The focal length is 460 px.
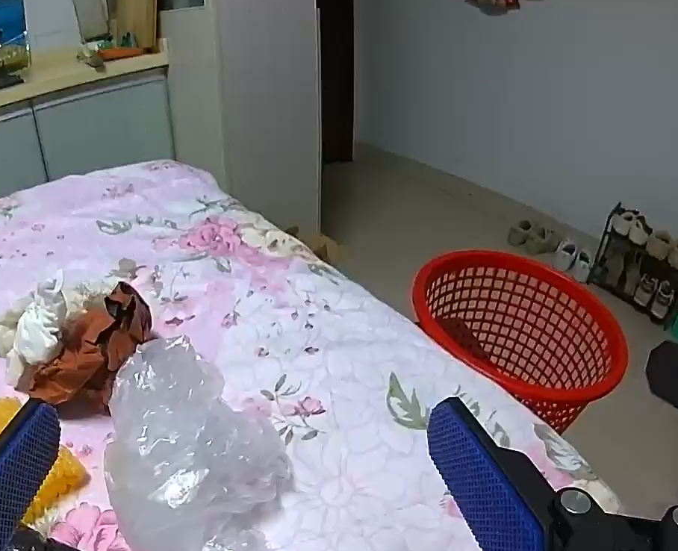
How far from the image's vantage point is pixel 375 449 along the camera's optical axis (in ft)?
0.784

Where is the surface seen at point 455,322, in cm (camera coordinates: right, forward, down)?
(12.7, 48.3, 5.0)

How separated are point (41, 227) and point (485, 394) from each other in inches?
17.94

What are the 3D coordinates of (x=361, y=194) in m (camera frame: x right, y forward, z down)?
(0.114, 2.245, -0.394)

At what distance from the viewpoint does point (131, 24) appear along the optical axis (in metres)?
1.090

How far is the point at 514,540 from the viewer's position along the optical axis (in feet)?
0.235

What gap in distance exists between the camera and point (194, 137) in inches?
45.14

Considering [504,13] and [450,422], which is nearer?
[450,422]

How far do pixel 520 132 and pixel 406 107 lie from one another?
664mm

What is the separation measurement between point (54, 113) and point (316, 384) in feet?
3.518

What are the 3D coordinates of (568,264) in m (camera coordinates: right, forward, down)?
(0.949, 1.721, -0.044)

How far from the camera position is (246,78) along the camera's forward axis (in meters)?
1.018

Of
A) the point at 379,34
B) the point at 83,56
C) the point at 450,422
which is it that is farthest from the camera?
the point at 379,34

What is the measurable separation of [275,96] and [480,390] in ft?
3.278

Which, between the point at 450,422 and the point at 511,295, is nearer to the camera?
the point at 450,422

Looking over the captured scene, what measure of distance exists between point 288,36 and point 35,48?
0.963m

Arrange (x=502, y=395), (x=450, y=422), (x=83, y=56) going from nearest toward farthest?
(x=450, y=422)
(x=502, y=395)
(x=83, y=56)

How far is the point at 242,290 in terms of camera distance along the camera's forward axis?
0.346m

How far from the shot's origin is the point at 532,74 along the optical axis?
1759mm

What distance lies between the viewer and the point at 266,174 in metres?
1.191

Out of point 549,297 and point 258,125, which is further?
point 258,125

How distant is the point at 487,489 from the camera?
0.278 feet

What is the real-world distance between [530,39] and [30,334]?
207.3 cm
